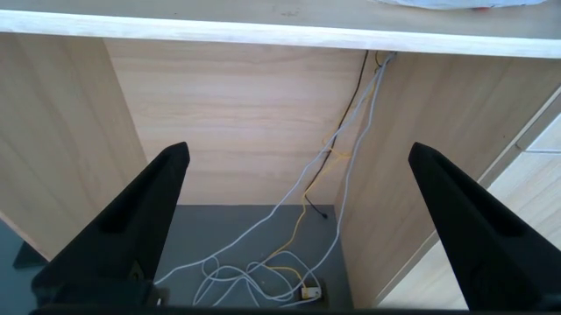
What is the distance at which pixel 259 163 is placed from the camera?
111.1cm

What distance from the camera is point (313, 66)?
2.715ft

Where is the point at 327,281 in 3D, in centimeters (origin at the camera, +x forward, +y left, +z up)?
(112.6, -18.7, -43.6)

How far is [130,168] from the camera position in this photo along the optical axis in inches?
36.49

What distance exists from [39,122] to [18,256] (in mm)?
763

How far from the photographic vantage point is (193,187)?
120.8 centimetres

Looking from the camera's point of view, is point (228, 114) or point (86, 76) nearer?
point (86, 76)

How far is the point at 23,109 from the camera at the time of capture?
540 millimetres

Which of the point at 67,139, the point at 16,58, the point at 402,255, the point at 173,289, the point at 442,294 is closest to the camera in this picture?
the point at 16,58

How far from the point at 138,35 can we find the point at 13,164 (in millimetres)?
433

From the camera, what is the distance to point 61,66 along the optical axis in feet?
2.020

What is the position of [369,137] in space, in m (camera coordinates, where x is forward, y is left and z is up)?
(0.918, -0.287, 0.096)

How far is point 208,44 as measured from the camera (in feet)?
2.521

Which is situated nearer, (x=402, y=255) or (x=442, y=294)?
(x=402, y=255)

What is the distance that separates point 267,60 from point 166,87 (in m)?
0.309

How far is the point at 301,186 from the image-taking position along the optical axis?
4.005 ft

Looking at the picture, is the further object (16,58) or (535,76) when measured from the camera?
(16,58)

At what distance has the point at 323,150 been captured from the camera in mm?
1065

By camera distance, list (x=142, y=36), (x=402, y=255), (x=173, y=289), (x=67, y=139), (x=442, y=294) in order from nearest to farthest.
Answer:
1. (x=142, y=36)
2. (x=67, y=139)
3. (x=402, y=255)
4. (x=442, y=294)
5. (x=173, y=289)

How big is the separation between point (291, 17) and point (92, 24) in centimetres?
20.1

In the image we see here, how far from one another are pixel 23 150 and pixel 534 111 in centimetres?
85.6

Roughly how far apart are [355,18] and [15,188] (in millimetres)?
633

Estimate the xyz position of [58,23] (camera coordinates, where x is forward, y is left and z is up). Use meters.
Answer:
(0.290, 0.221, 0.147)
